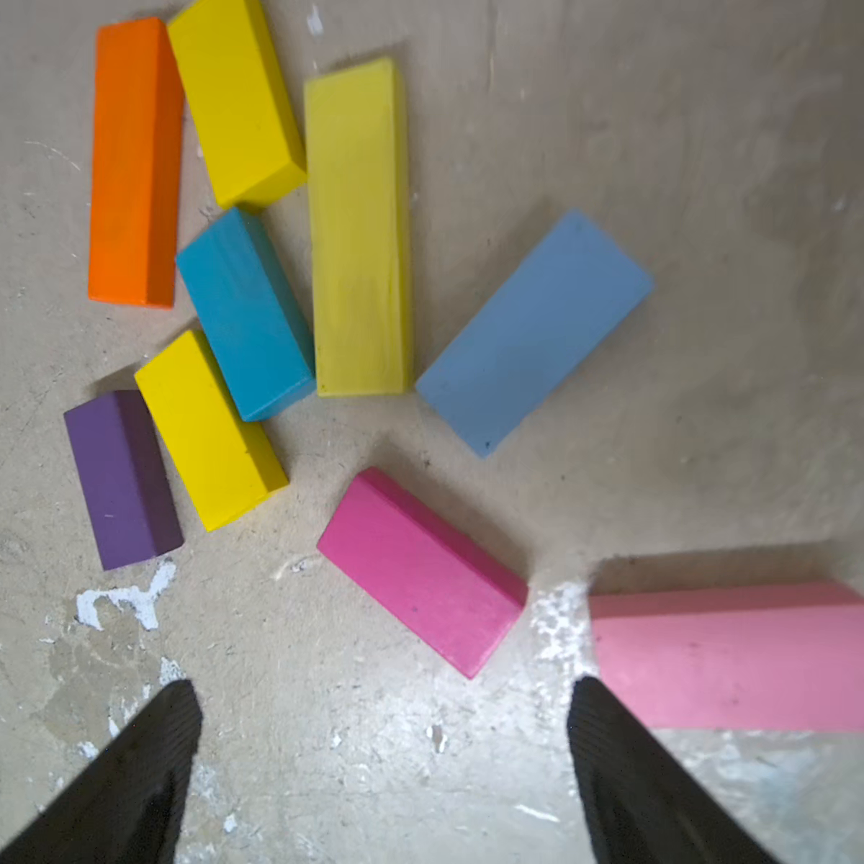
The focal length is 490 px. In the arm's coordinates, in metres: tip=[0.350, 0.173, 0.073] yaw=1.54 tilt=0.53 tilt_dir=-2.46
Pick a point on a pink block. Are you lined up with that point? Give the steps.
Pink block: pixel (398, 550)
Where the gripper would land: (443, 604)
Offset right in the picture ≈ -0.013 m
Offset up in the picture ≈ 0.013 m
Picture right, in the arm's axes = (cos(yaw), sin(yaw)) = (cos(1.54), sin(1.54)) = (0.031, 1.000)
Picture up, in the arm's axes = (-sin(yaw), cos(yaw)) = (-1.000, 0.031)
Move = offset right × picture right + offset up × picture up = -0.013 × (0.031, 1.000) + 0.013 × (-1.000, 0.031) = (-0.013, -0.013) m
Target = tip + move = (0.350, 0.173) + (-0.013, -0.013) = (0.337, 0.160) m
Distance to move = √((-0.013)² + (-0.013)²) = 0.018 m
Lined up (within 0.02 m)? 0.018 < 0.02, so yes
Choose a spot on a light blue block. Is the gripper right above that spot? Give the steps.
Light blue block: pixel (576, 286)
Where the gripper would land: (443, 604)
Offset right in the picture ≈ 0.033 m
Offset up in the picture ≈ 0.083 m
Picture right, in the arm's axes = (cos(yaw), sin(yaw)) = (cos(1.54), sin(1.54)) = (0.031, 1.000)
Picture up, in the arm's axes = (-sin(yaw), cos(yaw)) = (-1.000, 0.031)
Move = offset right × picture right + offset up × picture up = 0.033 × (0.031, 1.000) + 0.083 × (-1.000, 0.031) = (-0.082, 0.036) m
Target = tip + move = (0.350, 0.173) + (-0.082, 0.036) = (0.268, 0.209) m
Distance to move = √((-0.082)² + 0.036²) = 0.090 m
Lined up (within 0.02 m)? 0.090 ≥ 0.02, so no
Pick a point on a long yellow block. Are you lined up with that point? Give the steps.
Long yellow block: pixel (230, 469)
Where the gripper would land: (443, 604)
Offset right in the picture ≈ -0.073 m
Offset up in the picture ≈ 0.033 m
Picture right, in the arm's axes = (cos(yaw), sin(yaw)) = (cos(1.54), sin(1.54)) = (0.031, 1.000)
Picture up, in the arm's axes = (-sin(yaw), cos(yaw)) = (-1.000, 0.031)
Move = offset right × picture right + offset up × picture up = -0.073 × (0.031, 1.000) + 0.033 × (-1.000, 0.031) = (-0.035, -0.072) m
Target = tip + move = (0.350, 0.173) + (-0.035, -0.072) = (0.315, 0.101) m
Distance to move = √((-0.035)² + (-0.072)²) = 0.080 m
Lined up (within 0.02 m)? 0.080 ≥ 0.02, so no
